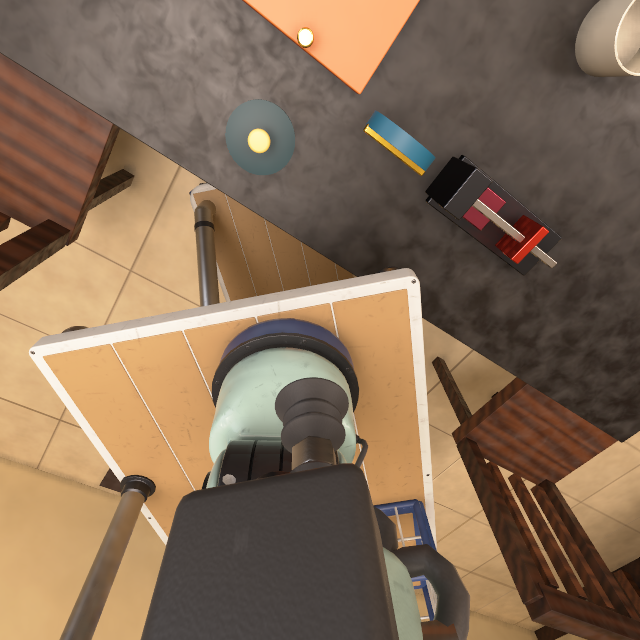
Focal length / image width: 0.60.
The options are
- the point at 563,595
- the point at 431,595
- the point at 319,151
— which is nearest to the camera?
the point at 319,151

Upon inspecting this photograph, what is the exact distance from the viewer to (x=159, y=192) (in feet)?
4.30

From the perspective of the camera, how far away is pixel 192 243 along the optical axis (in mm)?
1407

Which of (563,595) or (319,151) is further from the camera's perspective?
(563,595)

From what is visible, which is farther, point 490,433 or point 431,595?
point 490,433

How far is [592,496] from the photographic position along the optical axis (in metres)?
2.28

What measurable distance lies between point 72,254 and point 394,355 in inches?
54.20

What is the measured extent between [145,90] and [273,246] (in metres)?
0.77

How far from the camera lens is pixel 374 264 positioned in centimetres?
65.3

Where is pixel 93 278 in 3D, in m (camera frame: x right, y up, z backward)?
(-0.844, 0.155, -1.462)

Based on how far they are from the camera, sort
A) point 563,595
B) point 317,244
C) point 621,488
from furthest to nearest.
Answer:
point 621,488 > point 563,595 > point 317,244

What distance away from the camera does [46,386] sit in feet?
5.63

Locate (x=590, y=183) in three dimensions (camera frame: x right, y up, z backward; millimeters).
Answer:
(412, 208, -598)

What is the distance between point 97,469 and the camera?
2.00 meters

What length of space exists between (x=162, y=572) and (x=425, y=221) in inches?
24.56

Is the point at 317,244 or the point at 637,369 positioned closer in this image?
the point at 317,244

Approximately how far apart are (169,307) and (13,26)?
3.699ft

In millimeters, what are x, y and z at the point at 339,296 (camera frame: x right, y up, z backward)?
(22, 27, -445)

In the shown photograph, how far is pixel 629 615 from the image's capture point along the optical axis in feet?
3.56

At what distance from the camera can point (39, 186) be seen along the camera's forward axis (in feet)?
2.83

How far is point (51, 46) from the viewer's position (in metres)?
0.49

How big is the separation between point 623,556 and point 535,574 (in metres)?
2.46

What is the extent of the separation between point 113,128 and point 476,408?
5.873ft
